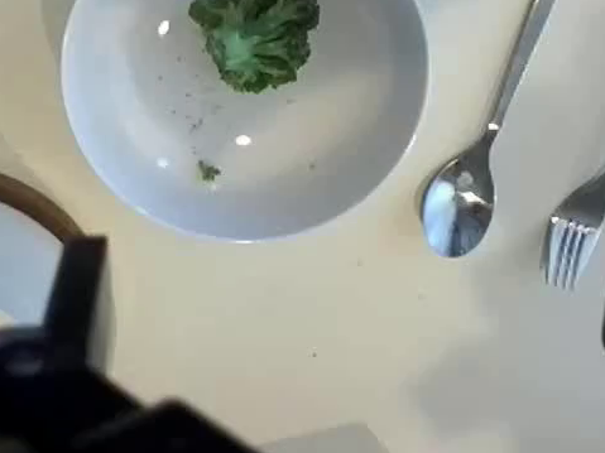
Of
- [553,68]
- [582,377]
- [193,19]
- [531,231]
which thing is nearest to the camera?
[193,19]

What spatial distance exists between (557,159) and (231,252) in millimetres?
194

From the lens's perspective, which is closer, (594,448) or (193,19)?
(193,19)

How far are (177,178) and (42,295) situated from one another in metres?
0.10

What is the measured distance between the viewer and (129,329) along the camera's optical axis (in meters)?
0.58

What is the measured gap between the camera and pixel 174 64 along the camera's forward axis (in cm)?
49.2

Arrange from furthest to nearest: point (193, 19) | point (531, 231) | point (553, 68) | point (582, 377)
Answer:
point (582, 377) → point (531, 231) → point (553, 68) → point (193, 19)

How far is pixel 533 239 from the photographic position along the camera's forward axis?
0.57 meters

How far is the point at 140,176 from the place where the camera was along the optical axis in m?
0.49

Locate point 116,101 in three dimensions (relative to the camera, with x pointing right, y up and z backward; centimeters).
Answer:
(-10.0, 6.7, -48.8)

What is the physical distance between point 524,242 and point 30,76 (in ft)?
1.00

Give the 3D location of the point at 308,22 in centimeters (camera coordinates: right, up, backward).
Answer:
(0.3, 10.4, -47.0)

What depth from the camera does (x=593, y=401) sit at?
630 millimetres

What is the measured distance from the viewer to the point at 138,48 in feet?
1.59

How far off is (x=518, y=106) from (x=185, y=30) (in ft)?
0.62

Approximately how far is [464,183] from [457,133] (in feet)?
0.10

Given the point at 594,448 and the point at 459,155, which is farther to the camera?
the point at 594,448

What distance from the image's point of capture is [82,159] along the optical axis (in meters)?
0.52

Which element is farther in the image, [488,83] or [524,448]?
[524,448]

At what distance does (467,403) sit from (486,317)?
66 millimetres

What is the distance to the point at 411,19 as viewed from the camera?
45.7 cm

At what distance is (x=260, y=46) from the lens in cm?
46.3

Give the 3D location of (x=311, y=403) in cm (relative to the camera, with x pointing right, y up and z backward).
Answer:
(0.4, -11.4, -61.6)
